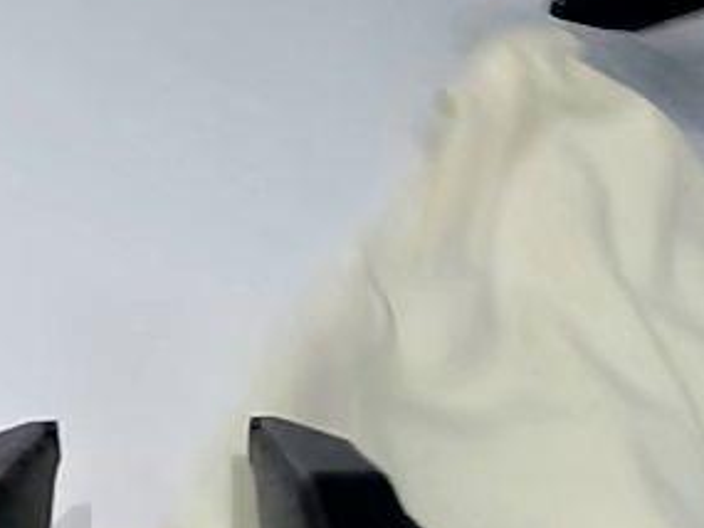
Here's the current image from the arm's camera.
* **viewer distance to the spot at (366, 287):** 22 centimeters.
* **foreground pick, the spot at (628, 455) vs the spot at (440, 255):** The spot at (628, 455).
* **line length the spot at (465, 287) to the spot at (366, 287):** 3 centimeters.
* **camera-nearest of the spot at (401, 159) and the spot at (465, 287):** The spot at (465, 287).
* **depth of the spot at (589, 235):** 27 centimeters.
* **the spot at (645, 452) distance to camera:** 21 centimeters.
